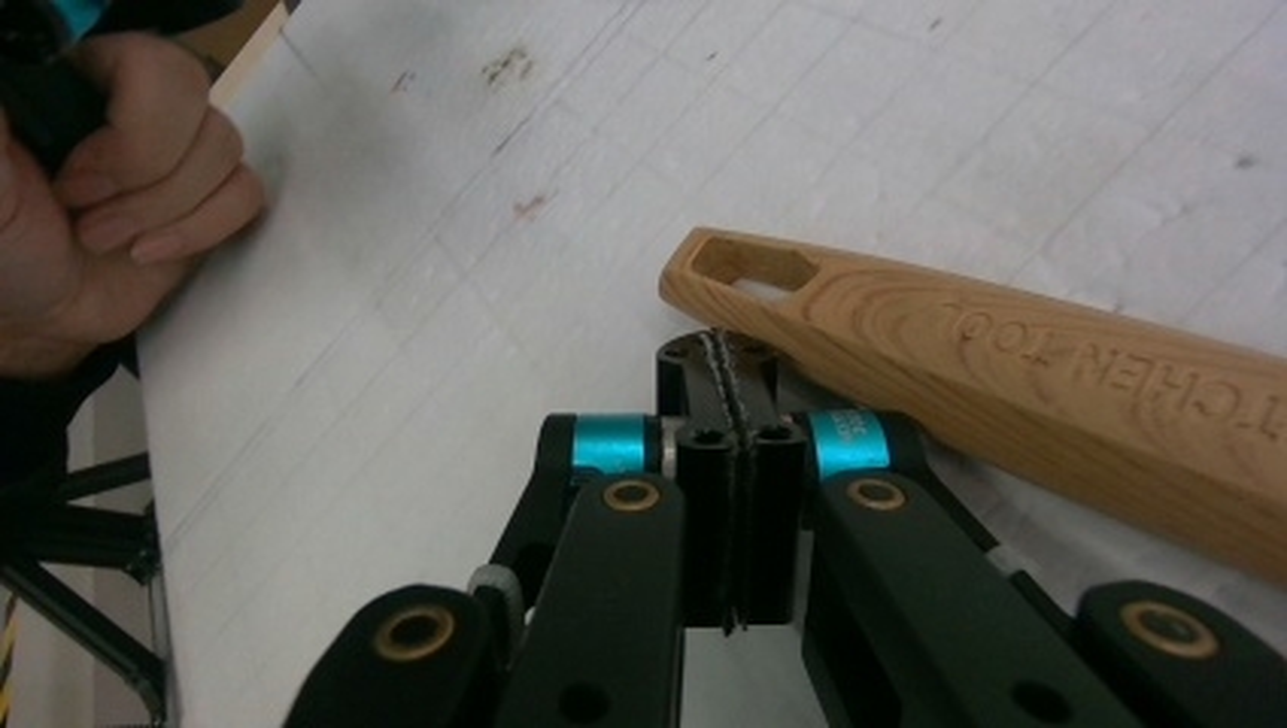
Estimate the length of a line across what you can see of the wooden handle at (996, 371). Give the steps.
Physical size ≈ 2.2 cm
Edge pixels: (964, 451), (1027, 296)
Size in the image = √((1027 − 964)² + (451 − 296)²) = 167 px
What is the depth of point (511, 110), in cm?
18.1
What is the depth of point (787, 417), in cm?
8.2
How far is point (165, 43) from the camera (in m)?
0.19
